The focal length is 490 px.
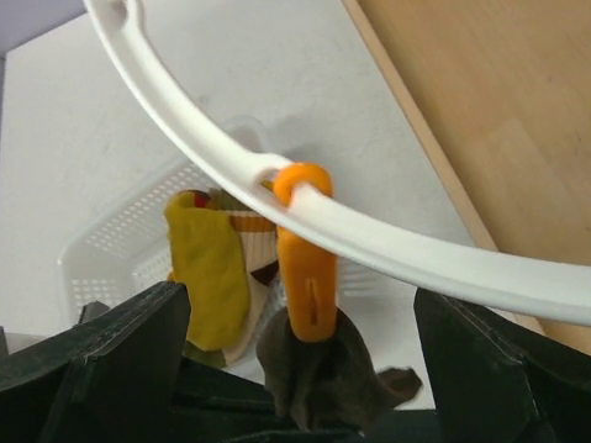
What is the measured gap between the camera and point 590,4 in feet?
1.64

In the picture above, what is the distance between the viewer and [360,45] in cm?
62.2

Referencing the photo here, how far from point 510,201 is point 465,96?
0.13 m

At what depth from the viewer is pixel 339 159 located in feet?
1.97

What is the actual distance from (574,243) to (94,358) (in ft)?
1.59

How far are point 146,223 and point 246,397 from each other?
0.47 metres

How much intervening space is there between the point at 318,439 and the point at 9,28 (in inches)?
40.22

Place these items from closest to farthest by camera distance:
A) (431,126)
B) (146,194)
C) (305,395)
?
(305,395)
(431,126)
(146,194)

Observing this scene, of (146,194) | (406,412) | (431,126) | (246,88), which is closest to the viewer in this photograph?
(406,412)

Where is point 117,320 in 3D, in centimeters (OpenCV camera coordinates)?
(-3.9, 2.2, 10.7)

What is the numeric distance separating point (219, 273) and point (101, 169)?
14.39 inches

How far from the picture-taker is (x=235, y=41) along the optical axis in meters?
0.72

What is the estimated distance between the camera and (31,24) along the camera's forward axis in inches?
36.64

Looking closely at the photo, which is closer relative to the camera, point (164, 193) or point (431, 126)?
point (431, 126)

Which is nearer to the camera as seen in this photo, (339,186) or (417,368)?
(417,368)

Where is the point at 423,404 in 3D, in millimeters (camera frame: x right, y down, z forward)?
(135, 192, 505)

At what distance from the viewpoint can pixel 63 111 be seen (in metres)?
0.87

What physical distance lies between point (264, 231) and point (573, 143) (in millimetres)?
337

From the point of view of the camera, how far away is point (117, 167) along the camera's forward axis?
780 mm

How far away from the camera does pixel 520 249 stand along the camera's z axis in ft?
1.59

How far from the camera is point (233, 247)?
1.816 feet

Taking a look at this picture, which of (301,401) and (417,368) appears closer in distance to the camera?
(301,401)

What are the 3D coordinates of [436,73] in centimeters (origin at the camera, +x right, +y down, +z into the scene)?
(16.4, -17.2, 56.2)
